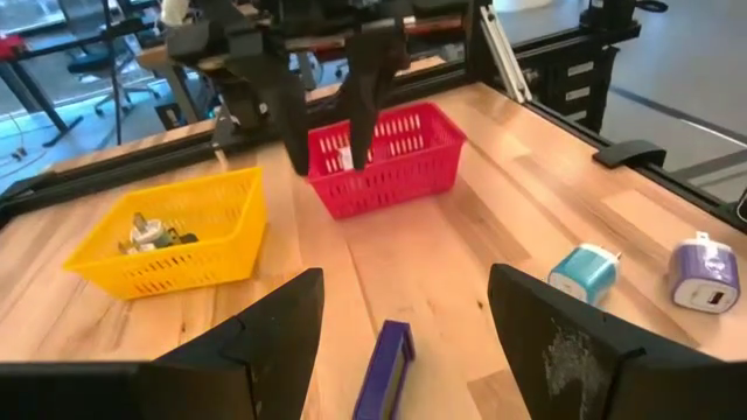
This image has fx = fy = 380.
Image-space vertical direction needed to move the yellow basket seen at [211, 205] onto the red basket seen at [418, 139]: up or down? up
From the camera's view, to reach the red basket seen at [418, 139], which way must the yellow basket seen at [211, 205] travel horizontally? right
